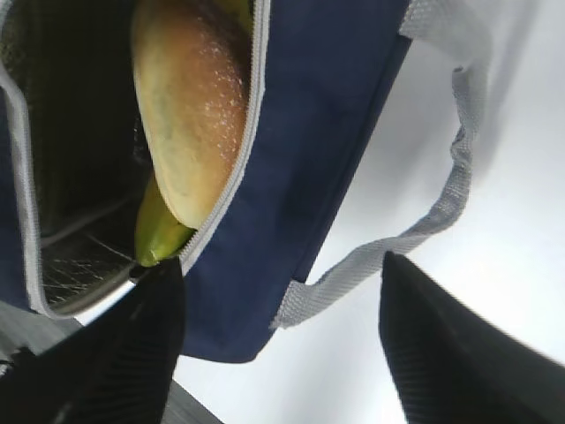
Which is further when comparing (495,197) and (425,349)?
(495,197)

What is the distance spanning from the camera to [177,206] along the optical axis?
0.20 m

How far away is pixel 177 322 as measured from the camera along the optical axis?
113 mm

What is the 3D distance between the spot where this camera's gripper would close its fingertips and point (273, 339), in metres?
0.26

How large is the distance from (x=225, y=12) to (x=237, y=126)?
0.170ft

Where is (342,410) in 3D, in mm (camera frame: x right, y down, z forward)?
(45, 164, 334)

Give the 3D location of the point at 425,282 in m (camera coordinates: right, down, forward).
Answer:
(0.032, 0.020, 0.099)

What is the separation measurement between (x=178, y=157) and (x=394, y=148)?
0.15 m

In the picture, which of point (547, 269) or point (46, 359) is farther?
point (547, 269)

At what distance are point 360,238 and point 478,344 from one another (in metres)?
0.23

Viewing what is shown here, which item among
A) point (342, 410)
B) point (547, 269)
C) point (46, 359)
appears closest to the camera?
point (46, 359)

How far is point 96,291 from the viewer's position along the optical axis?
0.774 feet

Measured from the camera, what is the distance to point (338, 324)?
1.089 ft

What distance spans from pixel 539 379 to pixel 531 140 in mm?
233

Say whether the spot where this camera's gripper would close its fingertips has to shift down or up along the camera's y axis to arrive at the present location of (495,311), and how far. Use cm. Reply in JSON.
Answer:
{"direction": "down", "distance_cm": 4.7}

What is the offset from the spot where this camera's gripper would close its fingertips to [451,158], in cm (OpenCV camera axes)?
(10.4, -4.8, 14.7)

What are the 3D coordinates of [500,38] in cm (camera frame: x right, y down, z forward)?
(12.9, -9.4, 26.1)

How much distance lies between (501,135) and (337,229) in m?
0.12

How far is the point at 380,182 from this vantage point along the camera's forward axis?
293 millimetres

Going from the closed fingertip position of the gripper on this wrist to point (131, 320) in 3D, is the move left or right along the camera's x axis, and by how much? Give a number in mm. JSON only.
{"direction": "left", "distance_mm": 29}

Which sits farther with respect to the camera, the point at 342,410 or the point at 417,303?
the point at 342,410

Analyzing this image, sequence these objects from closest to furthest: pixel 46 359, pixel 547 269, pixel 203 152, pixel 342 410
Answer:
1. pixel 46 359
2. pixel 203 152
3. pixel 547 269
4. pixel 342 410

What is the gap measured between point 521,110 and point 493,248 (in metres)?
0.09

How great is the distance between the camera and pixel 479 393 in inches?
2.57

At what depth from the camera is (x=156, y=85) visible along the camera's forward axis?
0.631 ft

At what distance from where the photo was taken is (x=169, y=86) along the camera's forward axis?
0.627ft

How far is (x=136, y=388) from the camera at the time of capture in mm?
85
